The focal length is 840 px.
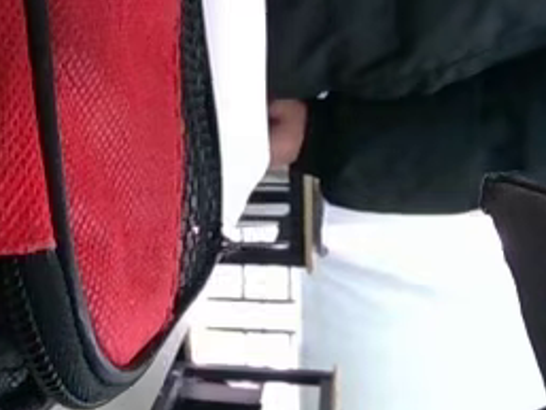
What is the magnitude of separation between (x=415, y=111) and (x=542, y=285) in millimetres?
703

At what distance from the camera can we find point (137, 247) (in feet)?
0.505

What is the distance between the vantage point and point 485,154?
79.6cm

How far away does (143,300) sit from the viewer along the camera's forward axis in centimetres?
16.1

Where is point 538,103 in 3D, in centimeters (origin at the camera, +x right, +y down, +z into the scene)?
(22.9, -9.1, 77.8)

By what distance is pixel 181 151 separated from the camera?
17.8 centimetres

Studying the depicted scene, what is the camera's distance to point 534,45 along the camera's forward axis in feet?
2.496

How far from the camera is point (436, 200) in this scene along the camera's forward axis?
32.41 inches

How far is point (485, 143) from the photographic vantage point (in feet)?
2.599

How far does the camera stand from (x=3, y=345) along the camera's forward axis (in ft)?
0.375

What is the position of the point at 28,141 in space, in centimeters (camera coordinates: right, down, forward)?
(-3.1, -0.8, 10.5)

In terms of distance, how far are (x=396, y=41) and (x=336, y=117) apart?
9.7 cm

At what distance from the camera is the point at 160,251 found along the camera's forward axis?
0.168 metres

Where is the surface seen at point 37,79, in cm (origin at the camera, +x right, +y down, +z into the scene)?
(-3.0, -1.6, 10.4)
